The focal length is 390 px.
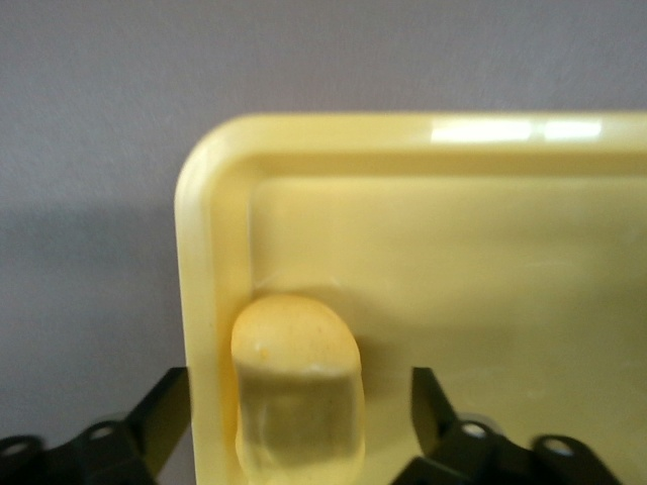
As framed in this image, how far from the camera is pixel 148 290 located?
0.199 m

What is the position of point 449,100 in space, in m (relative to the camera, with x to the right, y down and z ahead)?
(0.056, -0.067, 0.177)

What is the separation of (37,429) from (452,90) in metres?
0.278

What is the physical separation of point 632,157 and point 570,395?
4.76 inches

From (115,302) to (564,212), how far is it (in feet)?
0.743

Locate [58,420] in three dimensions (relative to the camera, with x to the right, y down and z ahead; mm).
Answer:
(-146, 95, 212)

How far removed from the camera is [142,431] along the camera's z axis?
0.379ft

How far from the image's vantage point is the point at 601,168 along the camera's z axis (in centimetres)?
17.9

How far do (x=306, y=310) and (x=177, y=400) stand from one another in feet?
0.203

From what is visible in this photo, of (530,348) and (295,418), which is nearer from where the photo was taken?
(295,418)

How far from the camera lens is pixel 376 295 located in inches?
7.61

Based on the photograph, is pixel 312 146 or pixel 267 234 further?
pixel 267 234

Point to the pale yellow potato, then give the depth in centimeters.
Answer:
(299, 384), 16.9 centimeters

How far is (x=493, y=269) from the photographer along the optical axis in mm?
191

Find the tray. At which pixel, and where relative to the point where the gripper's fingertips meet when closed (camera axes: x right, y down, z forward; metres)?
[208, 243], offset (-0.043, -0.064, 0.015)

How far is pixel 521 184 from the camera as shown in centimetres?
18.4

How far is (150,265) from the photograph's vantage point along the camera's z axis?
0.648ft

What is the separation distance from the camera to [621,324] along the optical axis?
0.638 feet
